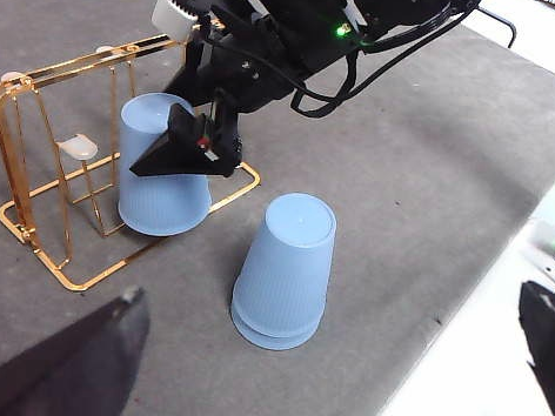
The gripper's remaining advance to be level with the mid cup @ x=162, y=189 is 0.32 m.
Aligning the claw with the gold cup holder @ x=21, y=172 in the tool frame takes 0.25 m to the left and 0.08 m down.
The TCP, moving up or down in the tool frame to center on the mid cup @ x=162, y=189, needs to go 0.10 m down.
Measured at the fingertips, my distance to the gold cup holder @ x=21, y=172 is 0.40 m.
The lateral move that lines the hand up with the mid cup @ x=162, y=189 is 0.15 m to the left.
